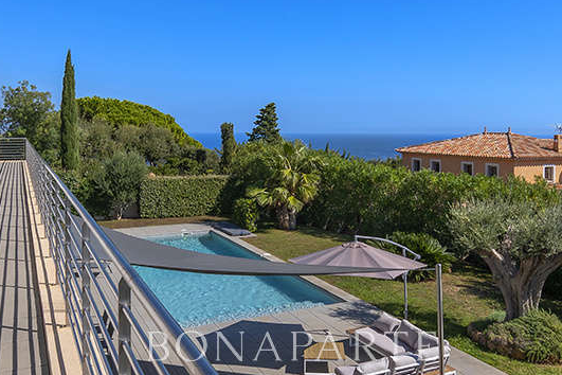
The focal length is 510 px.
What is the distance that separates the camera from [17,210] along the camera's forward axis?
31.0 ft

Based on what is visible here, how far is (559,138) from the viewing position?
30.0 m

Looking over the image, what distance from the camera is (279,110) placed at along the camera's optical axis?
61.3 meters

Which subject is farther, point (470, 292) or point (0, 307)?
point (470, 292)

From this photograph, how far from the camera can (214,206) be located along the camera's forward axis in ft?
79.7

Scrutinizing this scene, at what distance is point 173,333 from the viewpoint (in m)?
1.25

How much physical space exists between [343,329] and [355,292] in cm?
282

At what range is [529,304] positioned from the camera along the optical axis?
371 inches

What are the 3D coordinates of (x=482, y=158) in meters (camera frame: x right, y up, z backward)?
(11.72, 1.70, -29.07)

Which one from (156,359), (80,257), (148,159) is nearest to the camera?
(156,359)

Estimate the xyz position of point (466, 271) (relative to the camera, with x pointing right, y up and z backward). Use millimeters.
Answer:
(5354, -2422, -14475)

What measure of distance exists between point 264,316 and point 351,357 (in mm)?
3564

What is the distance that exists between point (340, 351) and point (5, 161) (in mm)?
21318

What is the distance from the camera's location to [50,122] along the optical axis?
3350 centimetres

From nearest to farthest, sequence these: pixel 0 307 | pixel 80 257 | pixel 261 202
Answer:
pixel 80 257 → pixel 0 307 → pixel 261 202

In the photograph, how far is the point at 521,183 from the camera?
43.8 ft

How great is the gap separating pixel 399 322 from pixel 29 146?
34.3 ft

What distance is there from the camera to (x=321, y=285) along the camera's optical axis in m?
13.4

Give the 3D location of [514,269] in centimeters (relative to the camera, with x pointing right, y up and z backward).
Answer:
(446, -156, -952)

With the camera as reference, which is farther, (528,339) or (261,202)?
(261,202)

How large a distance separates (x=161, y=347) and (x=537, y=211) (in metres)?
8.81

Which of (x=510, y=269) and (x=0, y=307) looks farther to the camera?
(x=510, y=269)

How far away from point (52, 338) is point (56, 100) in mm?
35509
